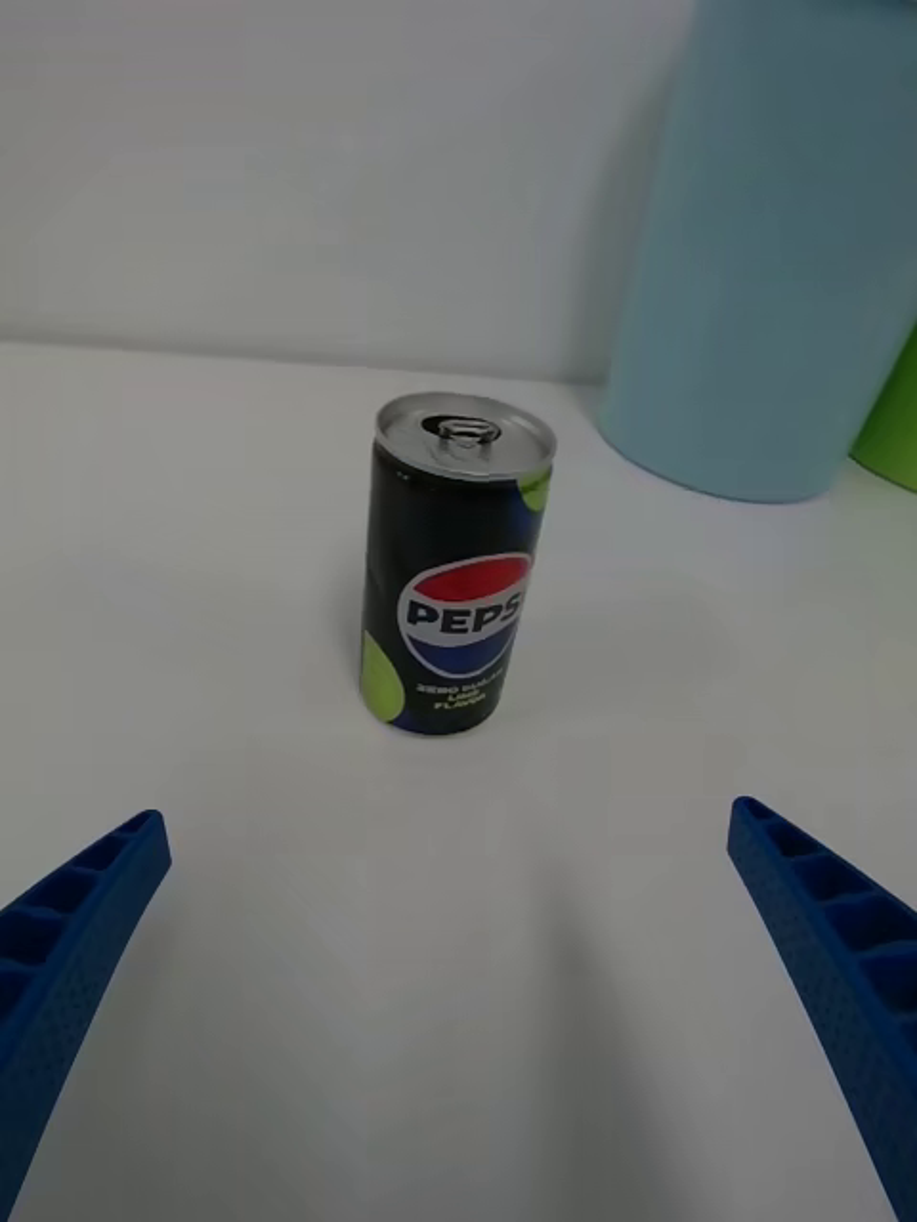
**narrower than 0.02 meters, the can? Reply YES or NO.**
NO

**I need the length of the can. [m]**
0.111 meters

